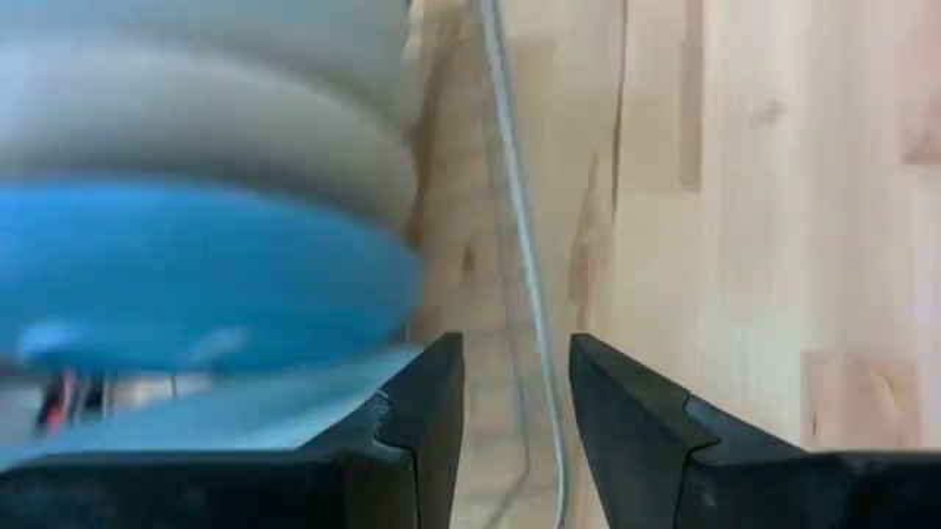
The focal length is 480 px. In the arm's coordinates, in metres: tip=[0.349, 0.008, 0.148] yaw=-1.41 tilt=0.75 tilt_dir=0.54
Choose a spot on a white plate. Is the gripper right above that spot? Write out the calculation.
White plate: pixel (165, 109)
Spot straight below the gripper: (592, 397)
Offset right in the picture ≈ -0.099 m
Offset up in the picture ≈ 0.073 m
Picture right, in the arm's axes = (cos(yaw), sin(yaw)) = (cos(-1.41), sin(-1.41)) = (0.160, -0.987)
Picture up, in the arm's axes = (-sin(yaw), cos(yaw)) = (0.987, 0.160)
Move = offset right × picture right + offset up × picture up = -0.099 × (0.160, -0.987) + 0.073 × (0.987, 0.160) = (0.056, 0.109) m
New position = tip + move = (0.349, 0.008) + (0.056, 0.109) = (0.405, 0.117) m
Distance to move = √(0.056² + 0.109²) = 0.123 m
Lined up (within 0.02 m)? 0.123 ≥ 0.02, so no
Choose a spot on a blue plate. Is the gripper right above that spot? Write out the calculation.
Blue plate: pixel (168, 276)
Spot straight below the gripper: (592, 397)
Offset right in the picture ≈ -0.103 m
Offset up in the picture ≈ 0.026 m
Picture right, in the arm's axes = (cos(yaw), sin(yaw)) = (cos(-1.41), sin(-1.41)) = (0.160, -0.987)
Picture up, in the arm's axes = (-sin(yaw), cos(yaw)) = (0.987, 0.160)
Move = offset right × picture right + offset up × picture up = -0.103 × (0.160, -0.987) + 0.026 × (0.987, 0.160) = (0.009, 0.106) m
New position = tip + move = (0.349, 0.008) + (0.009, 0.106) = (0.358, 0.114) m
Distance to move = √(0.009² + 0.106²) = 0.106 m
Lined up (within 0.02 m)? 0.106 ≥ 0.02, so no
